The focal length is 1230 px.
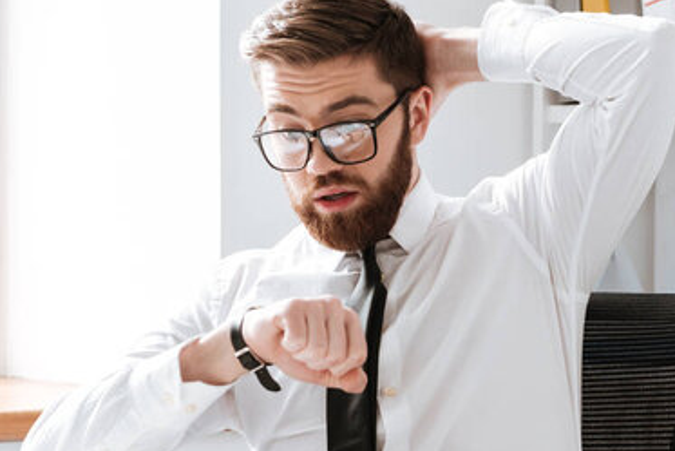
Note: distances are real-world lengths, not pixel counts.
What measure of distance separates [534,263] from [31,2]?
1.10 metres

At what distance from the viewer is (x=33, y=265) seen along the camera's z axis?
215 centimetres

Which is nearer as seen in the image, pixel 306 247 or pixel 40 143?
pixel 306 247

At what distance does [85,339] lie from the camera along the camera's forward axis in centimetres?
206

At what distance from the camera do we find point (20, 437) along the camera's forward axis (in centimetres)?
179

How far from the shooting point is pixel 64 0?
2.08m

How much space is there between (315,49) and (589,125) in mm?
339

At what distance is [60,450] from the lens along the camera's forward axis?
1277mm

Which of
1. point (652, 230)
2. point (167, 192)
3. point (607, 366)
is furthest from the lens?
point (652, 230)

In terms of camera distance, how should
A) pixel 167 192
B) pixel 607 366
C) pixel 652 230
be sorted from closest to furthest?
1. pixel 607 366
2. pixel 167 192
3. pixel 652 230

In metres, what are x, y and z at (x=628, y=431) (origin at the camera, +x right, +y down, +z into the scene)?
(0.32, 0.23, 1.34)

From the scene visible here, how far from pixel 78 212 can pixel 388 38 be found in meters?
0.79

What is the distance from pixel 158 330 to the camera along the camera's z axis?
5.02 feet

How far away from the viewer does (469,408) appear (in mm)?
1399

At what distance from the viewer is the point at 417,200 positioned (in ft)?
4.92

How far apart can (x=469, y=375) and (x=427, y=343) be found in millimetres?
61

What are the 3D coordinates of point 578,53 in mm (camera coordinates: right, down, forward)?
(289, -206, 1465)

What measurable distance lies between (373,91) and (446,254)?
0.70ft

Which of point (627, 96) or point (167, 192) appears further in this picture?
point (167, 192)

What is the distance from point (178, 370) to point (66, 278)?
2.79 feet

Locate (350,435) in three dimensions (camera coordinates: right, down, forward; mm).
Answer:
(14, 232, 1351)

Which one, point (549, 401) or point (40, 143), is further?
point (40, 143)

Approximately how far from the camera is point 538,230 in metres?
1.49
